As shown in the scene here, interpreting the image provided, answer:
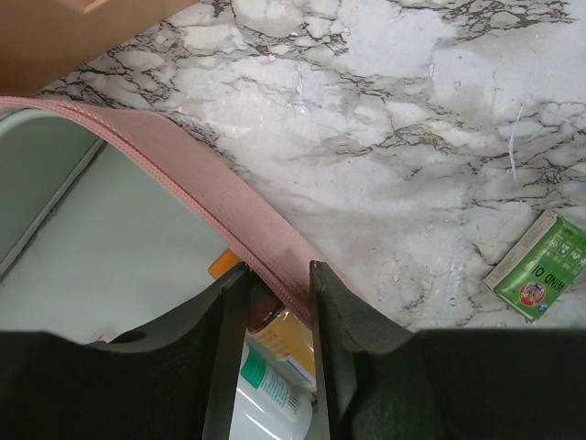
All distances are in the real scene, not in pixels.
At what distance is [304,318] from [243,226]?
44 mm

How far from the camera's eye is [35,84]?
7.84 inches

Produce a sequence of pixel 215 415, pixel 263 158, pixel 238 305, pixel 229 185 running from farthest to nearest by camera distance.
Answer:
pixel 263 158
pixel 229 185
pixel 238 305
pixel 215 415

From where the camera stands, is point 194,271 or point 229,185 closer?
point 229,185

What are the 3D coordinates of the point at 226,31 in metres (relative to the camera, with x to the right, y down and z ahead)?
(-0.039, -0.107, 0.198)

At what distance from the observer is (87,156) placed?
0.192 metres

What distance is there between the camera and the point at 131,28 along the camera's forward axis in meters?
0.191

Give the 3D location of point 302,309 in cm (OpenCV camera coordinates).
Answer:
(0.2, 3.1, 13.3)

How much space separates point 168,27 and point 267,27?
55 millimetres

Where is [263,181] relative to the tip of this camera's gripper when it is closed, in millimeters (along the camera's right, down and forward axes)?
(-13, -45, 65)

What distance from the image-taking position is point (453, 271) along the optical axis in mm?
224

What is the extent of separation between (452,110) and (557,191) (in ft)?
0.265

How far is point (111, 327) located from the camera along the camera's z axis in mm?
229

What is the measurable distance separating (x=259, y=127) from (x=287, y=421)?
0.552 ft

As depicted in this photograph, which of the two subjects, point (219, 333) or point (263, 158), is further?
point (263, 158)

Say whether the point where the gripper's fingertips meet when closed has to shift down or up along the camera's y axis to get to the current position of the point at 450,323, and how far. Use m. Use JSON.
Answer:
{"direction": "down", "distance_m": 0.045}

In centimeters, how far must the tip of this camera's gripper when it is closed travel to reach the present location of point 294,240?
4.6

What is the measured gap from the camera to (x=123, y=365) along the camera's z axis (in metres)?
0.044

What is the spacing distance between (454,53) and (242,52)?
0.118 m

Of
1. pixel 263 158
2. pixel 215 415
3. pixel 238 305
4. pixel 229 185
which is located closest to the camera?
pixel 215 415

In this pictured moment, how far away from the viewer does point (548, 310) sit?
0.748ft

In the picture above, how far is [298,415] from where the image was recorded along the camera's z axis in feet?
0.677

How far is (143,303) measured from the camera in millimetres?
225

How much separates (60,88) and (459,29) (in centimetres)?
22.8

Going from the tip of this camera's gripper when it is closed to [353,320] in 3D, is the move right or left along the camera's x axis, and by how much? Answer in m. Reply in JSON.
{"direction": "right", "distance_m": 0.021}

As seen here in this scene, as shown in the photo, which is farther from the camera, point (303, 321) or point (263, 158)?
point (263, 158)

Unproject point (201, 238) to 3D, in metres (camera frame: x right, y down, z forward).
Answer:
(-0.057, 0.008, 0.215)
